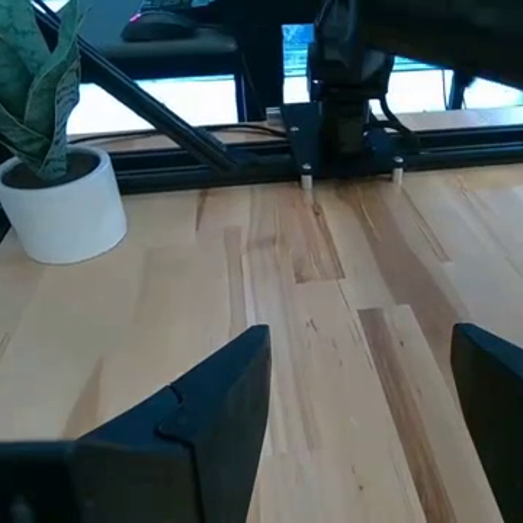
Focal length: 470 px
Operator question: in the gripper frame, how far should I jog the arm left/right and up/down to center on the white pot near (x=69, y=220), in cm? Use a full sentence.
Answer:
Aligning the claw with the white pot near (x=69, y=220) in the gripper frame takes 23.4 centimetres left and 5.3 centimetres down.
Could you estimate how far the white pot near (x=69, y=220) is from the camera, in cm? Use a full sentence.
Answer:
The range from the camera to the white pot near (x=69, y=220) is 40.7 centimetres.
